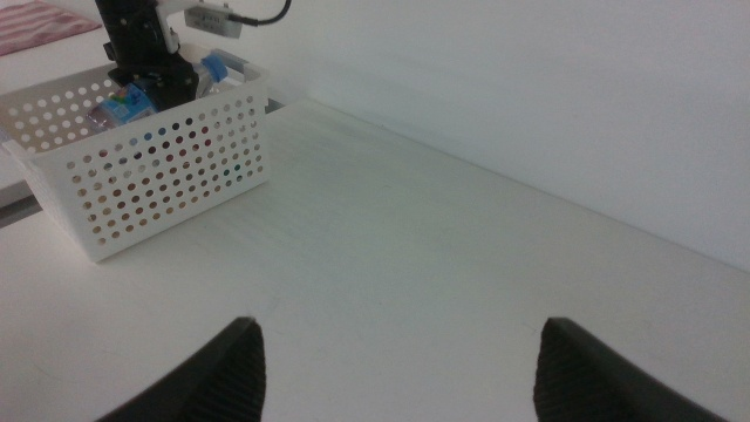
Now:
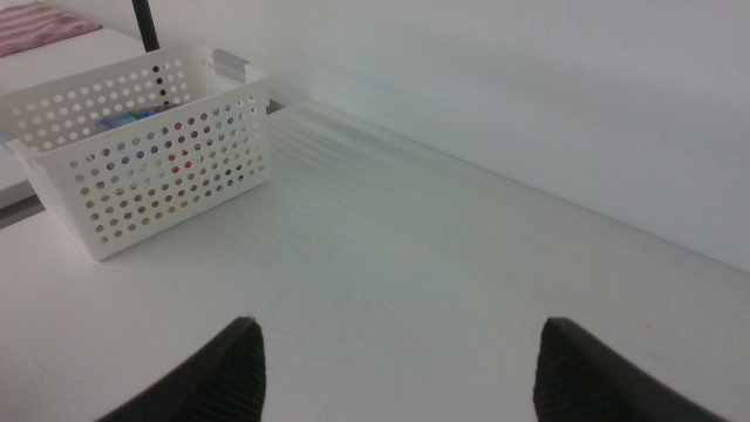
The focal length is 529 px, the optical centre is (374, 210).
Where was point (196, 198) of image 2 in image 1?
[194, 199]
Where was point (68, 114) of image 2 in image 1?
[66, 114]
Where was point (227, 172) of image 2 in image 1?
[226, 173]
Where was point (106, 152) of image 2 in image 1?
[103, 153]
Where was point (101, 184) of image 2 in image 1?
[98, 185]
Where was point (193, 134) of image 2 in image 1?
[191, 134]
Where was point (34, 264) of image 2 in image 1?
[32, 265]
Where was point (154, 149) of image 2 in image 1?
[151, 149]
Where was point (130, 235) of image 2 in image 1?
[128, 236]
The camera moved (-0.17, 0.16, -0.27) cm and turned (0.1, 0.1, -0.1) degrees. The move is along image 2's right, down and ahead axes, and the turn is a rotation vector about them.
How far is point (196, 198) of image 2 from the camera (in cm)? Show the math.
Same point in image 1: (194, 199)
Lens distortion: small
With the camera's turn undone = (194, 199) rotated by (-0.1, -0.1, 0.1) degrees = (193, 200)
Shift in x = 193 - 196 = -3 px, too small to triangulate
Depth ≈ 61.9 cm
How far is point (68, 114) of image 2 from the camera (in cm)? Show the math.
Same point in image 1: (66, 114)
Lens distortion: small
With the camera's turn undone = (66, 114) rotated by (-0.1, -0.1, 0.1) degrees = (65, 114)
Shift in x = 65 - 68 = -3 px, too small to triangulate
Depth ≈ 64.4 cm
